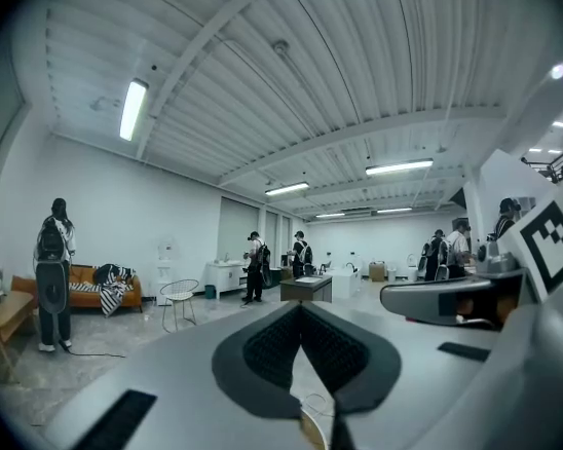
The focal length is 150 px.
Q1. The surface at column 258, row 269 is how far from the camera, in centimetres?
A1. The surface at column 258, row 269 sits about 306.0 cm away.

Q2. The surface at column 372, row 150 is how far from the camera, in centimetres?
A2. The surface at column 372, row 150 sits about 224.7 cm away.

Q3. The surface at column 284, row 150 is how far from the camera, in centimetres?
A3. The surface at column 284, row 150 sits about 246.8 cm away.

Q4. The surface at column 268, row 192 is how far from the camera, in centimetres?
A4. The surface at column 268, row 192 sits about 368.0 cm away.

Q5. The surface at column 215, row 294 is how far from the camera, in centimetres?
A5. The surface at column 215, row 294 sits about 319.4 cm away.

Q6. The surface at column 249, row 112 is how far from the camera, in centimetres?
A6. The surface at column 249, row 112 sits about 172.4 cm away.

